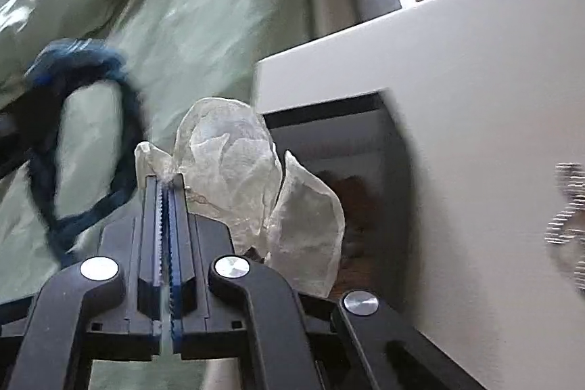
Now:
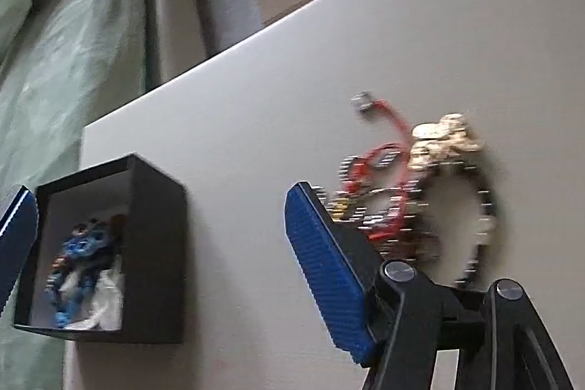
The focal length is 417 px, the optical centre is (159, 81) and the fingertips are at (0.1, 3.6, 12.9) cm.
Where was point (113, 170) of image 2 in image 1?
[347, 110]
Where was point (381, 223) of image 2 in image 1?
out of view
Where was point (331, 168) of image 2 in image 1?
out of view
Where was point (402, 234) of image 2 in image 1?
out of view
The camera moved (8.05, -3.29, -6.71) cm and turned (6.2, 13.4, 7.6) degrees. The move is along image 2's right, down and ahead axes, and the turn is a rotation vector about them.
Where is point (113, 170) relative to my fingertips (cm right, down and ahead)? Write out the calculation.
Same point in image 1: (347, 110)
Lens distortion: too large to triangulate
Estimated depth: about 28.0 cm
Right of the camera: about -3.2 cm
Down from the camera: about 6.1 cm
Offset = (right, down, depth) - fingertips = (-3.2, 6.1, 28.0) - (0.1, 3.6, 12.9) = (-3.3, 2.5, 15.1) cm
Between the fingers? no
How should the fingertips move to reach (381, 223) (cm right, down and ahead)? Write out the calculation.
Same point in image 1: out of view, so can't triangulate
Estimated depth: about 18.8 cm
Right of the camera: about 11.7 cm
Down from the camera: about 7.5 cm
Offset = (right, down, depth) - fingertips = (11.7, 7.5, 18.8) - (0.1, 3.6, 12.9) = (11.6, 3.9, 5.9) cm
Between the fingers? no
